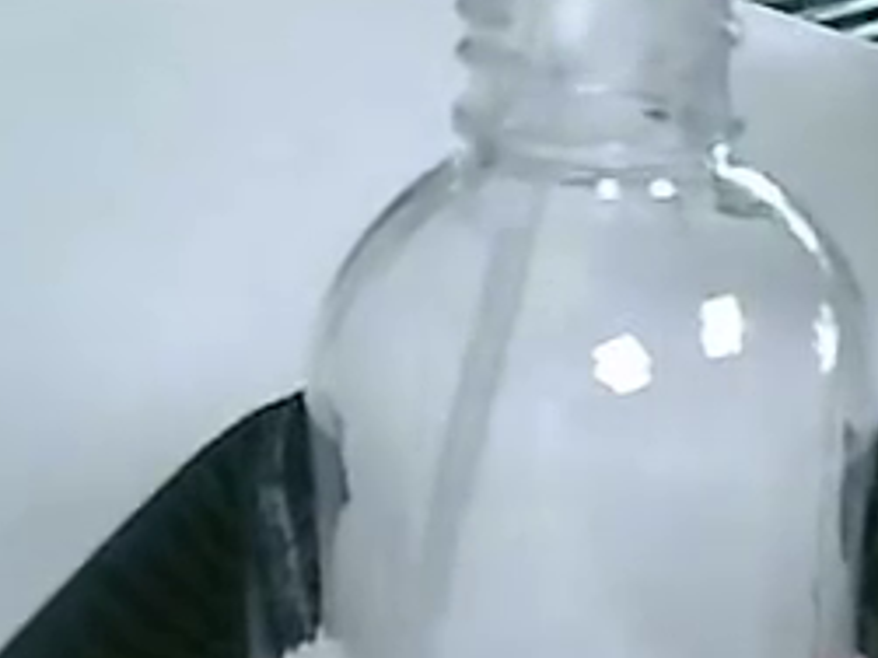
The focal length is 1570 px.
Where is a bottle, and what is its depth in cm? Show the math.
Pixel: (592, 393)
Endpoints: (323, 517), (857, 487)
Size in pixels = √((857 − 323)² + (517 − 487)²) = 535 px
True size ≈ 4.3 cm
Depth = focal length × true size ÷ size in pixels = 1570 × 4.3 ÷ 535 = 12.6 cm
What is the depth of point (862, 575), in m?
0.128
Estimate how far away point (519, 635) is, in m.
0.122
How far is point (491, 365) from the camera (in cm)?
11.8
